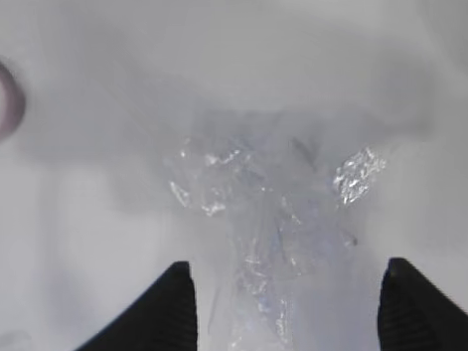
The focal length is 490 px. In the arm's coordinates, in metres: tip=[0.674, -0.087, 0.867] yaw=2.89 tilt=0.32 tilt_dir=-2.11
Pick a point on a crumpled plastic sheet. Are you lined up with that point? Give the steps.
Crumpled plastic sheet: at (264, 251)
Going straight down, the gripper lands at: (266, 214)
Offset right in the picture: about 0.000 m
Offset up in the picture: about -0.015 m
Picture right, in the arm's axes = (cos(yaw), sin(yaw)) = (cos(2.89), sin(2.89)) = (-0.969, 0.249)
Picture up, in the arm's axes = (-sin(yaw), cos(yaw)) = (-0.249, -0.969)
Move = offset right * picture right + offset up * picture up = 0.000 * (-0.969, 0.249) + (-0.015) * (-0.249, -0.969) = (0.004, 0.015) m
Target = tip + move = (0.674, -0.087) + (0.004, 0.015) = (0.678, -0.072) m
Distance to move = sqrt(0.004^2 + 0.015^2) = 0.016 m
Lined up (within 0.02 m)? 0.016 < 0.02, so yes
